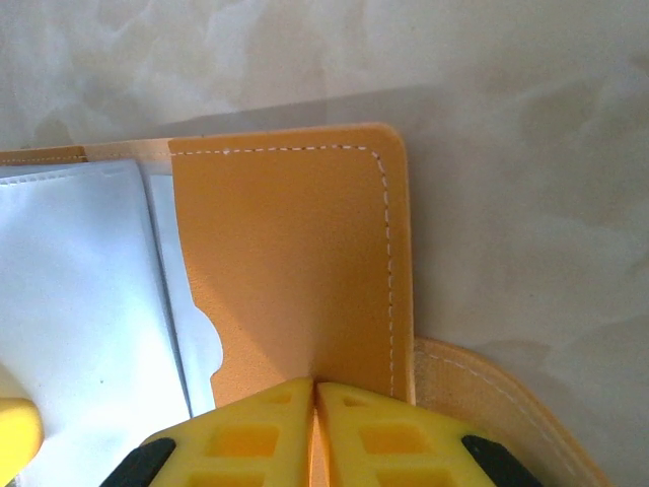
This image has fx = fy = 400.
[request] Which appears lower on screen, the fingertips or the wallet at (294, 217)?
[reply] the fingertips
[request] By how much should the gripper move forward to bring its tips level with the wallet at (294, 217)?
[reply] 0.5 centimeters
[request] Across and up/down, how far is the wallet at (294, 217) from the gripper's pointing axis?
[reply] left by 0.7 centimeters; up by 4.3 centimeters
